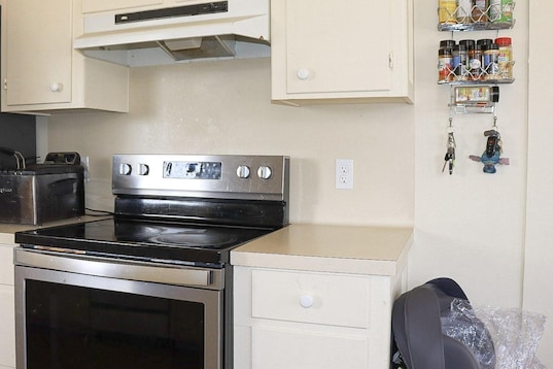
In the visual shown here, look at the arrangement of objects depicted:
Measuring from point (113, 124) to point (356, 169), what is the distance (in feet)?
3.71

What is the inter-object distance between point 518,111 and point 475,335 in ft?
2.60

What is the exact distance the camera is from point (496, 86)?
6.22 ft

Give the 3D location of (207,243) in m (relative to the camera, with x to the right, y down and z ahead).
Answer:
(-0.21, 0.18, 1.71)

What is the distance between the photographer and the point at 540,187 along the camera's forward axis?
1.90m

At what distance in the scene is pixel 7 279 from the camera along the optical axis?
196 cm

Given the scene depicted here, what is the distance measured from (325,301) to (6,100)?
165 cm

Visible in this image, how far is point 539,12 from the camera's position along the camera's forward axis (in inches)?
72.9

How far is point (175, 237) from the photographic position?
1.82 metres

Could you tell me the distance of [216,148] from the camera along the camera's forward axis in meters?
2.31

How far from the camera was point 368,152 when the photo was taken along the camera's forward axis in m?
2.10

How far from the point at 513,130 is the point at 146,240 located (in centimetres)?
130

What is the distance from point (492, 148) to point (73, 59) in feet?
5.31

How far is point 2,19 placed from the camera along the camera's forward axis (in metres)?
2.30

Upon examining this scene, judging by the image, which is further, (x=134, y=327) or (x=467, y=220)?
(x=467, y=220)

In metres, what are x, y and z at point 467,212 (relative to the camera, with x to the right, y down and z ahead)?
(0.68, 0.10, 1.99)

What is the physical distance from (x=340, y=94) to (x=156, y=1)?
0.78 m

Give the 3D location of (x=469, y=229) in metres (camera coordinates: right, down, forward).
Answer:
(0.69, 0.16, 1.99)

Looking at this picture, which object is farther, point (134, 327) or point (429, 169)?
point (429, 169)

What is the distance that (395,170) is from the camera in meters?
2.06

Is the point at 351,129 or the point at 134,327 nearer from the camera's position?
the point at 134,327
